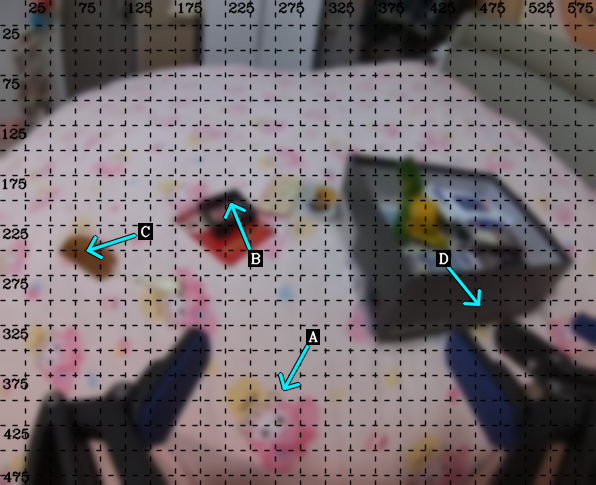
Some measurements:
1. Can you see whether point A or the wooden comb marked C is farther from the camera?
the wooden comb marked C
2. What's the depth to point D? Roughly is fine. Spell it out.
two hundred seventy-six millimetres
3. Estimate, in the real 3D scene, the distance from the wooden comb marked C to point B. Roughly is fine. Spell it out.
two hundred thirty-seven millimetres
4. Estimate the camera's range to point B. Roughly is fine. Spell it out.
four hundred thirty-eight millimetres
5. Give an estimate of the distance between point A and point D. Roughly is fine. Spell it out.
two hundred thirty-five millimetres
